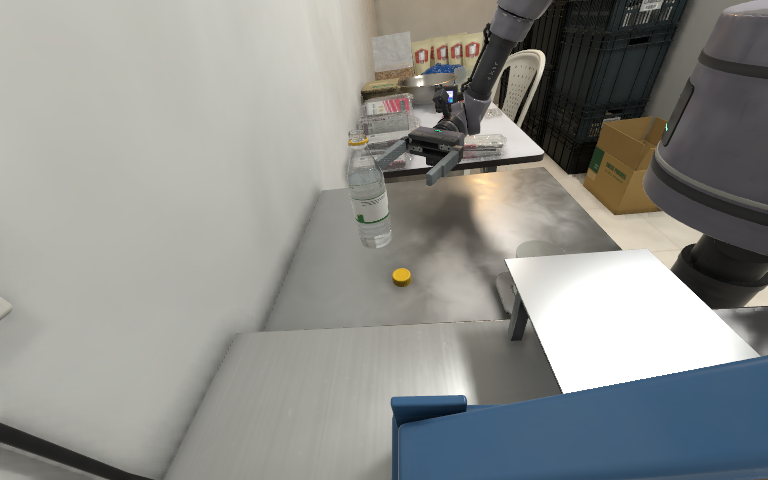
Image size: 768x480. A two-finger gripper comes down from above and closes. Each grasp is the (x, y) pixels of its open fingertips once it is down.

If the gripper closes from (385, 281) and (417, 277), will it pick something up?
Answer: Yes

